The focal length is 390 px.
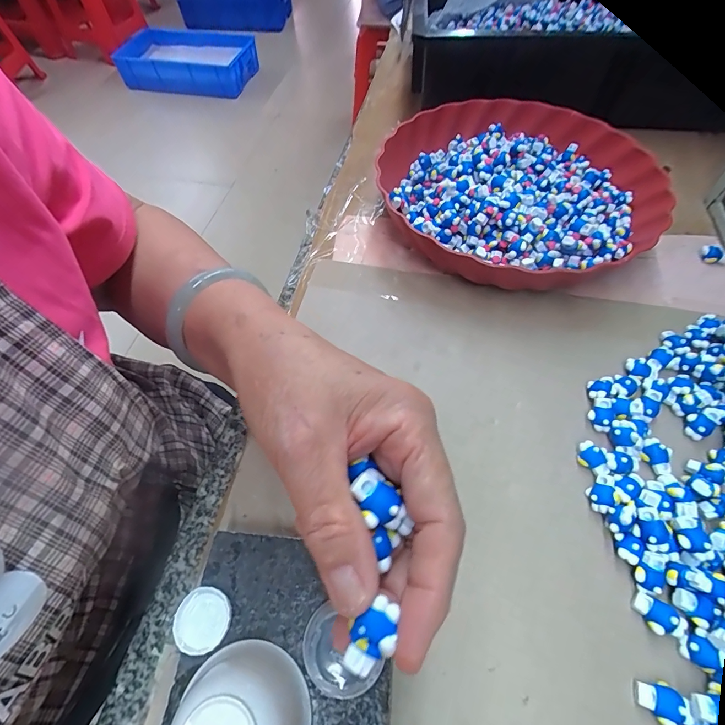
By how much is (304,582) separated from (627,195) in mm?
417

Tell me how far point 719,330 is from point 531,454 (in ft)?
0.594

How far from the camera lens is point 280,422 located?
138 mm

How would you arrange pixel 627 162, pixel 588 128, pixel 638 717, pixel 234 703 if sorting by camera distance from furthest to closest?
pixel 588 128
pixel 627 162
pixel 638 717
pixel 234 703

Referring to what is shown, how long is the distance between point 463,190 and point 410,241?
0.201 feet

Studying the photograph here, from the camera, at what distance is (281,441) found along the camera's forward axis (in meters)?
0.135

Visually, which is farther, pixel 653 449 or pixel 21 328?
pixel 653 449

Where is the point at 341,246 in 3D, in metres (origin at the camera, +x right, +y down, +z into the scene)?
(-0.019, -0.107, 0.358)

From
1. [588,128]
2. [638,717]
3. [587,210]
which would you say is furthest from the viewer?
[588,128]

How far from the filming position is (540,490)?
0.791ft

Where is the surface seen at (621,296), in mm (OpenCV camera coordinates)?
(220, -56, 330)

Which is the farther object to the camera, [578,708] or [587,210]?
[587,210]

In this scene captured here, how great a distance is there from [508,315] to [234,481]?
0.791 ft

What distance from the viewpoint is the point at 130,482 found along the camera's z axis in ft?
0.648

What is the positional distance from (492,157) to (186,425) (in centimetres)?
35.7

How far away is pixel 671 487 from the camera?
9.16 inches

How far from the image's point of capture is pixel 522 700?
184mm

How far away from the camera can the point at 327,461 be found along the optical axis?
133 mm

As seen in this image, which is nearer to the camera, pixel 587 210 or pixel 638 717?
pixel 638 717

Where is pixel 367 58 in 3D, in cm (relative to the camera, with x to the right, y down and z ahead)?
(2.7, -157.6, 201.1)

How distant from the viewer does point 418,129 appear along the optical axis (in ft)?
1.308

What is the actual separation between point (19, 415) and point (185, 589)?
0.132 meters

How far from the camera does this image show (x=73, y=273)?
18.1 centimetres
